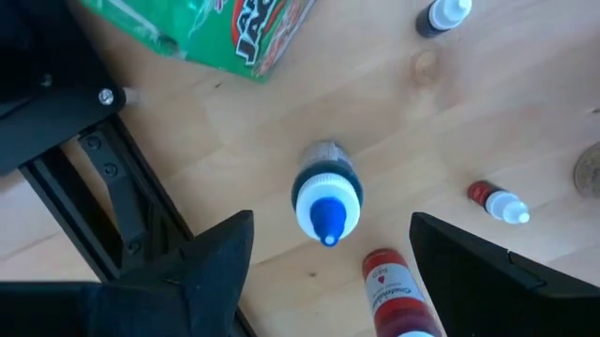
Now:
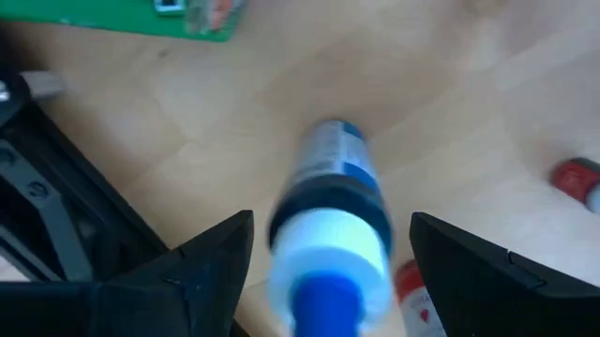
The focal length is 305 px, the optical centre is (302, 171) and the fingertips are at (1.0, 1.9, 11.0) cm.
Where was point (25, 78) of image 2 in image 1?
[124, 90]
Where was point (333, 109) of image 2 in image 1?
[326, 135]
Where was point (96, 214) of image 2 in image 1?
[146, 193]
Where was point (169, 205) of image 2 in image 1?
[197, 195]
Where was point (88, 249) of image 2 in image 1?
[142, 215]
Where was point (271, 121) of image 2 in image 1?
[283, 138]
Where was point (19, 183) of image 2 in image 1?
[99, 162]
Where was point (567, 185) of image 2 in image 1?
[476, 196]
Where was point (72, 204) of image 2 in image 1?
[133, 182]
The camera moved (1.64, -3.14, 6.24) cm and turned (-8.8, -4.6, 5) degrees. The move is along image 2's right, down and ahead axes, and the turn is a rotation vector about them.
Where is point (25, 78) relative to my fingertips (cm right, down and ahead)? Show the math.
Same point in image 1: (124, 90)
Lens distortion: small
With the camera's turn undone = (124, 90) rotated by (8.8, 4.6, -5) degrees = (139, 58)
Disparity in x = 139 - 25 = 114 px
Pixels from centre = 139 - 302 = -163 px
Depth = (focal length * move right - pixels from centre * move ahead) / disparity = (305 * 1.64 - (-163) * 6.24) / 114 = (500.2 - (-1017.12)) / 114 = 1517.32 / 114 = 13.3 cm
Right of the camera = (x - centre x) * depth / focal length = (25 - 302) * 13.3 / 305 = -12.1 cm
Down from the camera = (y - centre y) * depth / focal length = (78 - 171) * 13.3 / 305 = -4.1 cm
Offset = (right, down, depth) - fingertips = (-12.1, -4.1, 13.3) - (1.0, 1.9, 11.0) = (-13.1, -6.0, 2.3) cm
Would the fingertips close on that exact spot? no
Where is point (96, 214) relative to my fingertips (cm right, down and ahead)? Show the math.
Same point in image 1: (146, 193)
Lens distortion: small
With the camera's turn undone = (146, 193) rotated by (8.8, 4.6, -5) degrees = (176, 158)
Disparity in x = 176 - 96 = 80 px
Pixels from centre = 176 - 302 = -126 px
Depth = (focal length * move right - pixels from centre * move ahead) / disparity = (305 * 1.64 - (-126) * 6.24) / 80 = (500.2 - (-786.24)) / 80 = 1286.44 / 80 = 16.1 cm
Right of the camera: about -11.1 cm
Down from the camera: about 2.3 cm
Offset = (right, down, depth) - fingertips = (-11.1, 2.3, 16.1) - (1.0, 1.9, 11.0) = (-12.1, 0.4, 5.1) cm
Would the fingertips close on that exact spot? no
